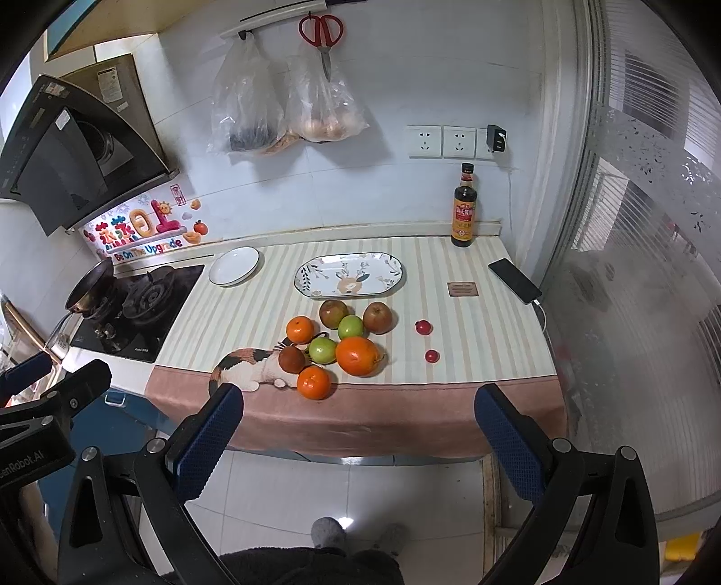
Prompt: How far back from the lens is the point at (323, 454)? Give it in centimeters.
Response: The point at (323, 454) sits about 58.7 cm away.

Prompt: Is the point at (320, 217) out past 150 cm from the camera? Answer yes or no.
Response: No.

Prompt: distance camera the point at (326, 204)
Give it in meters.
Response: It's about 0.775 m away.

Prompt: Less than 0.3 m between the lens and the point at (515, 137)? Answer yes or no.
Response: No.

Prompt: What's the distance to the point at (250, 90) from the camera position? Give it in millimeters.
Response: About 432 mm from the camera.

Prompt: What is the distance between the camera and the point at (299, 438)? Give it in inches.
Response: I'd estimate 21.2 in.

